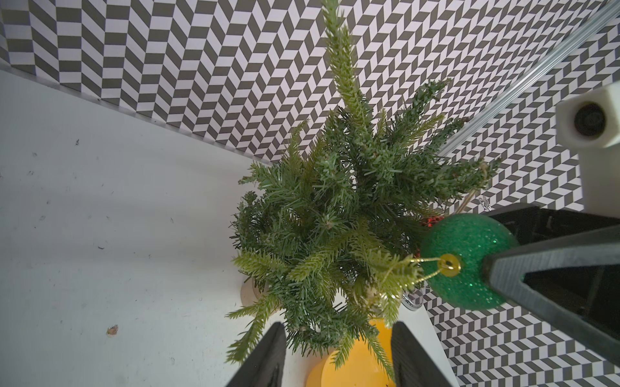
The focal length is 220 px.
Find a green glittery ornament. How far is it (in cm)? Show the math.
Position in the image: (468, 235)
Edge pixels: (455, 306), (476, 214)
Size in the image = sqrt((476 - 455)**2 + (306 - 214)**2) = 94 px
Physical size ~ 5.4 cm
Distance from the camera = focal length * physical size / size in the image = 220 * 5.4 / 94 = 12.6 cm
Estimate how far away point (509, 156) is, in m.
0.672
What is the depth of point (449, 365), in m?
0.674
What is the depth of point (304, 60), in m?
0.443
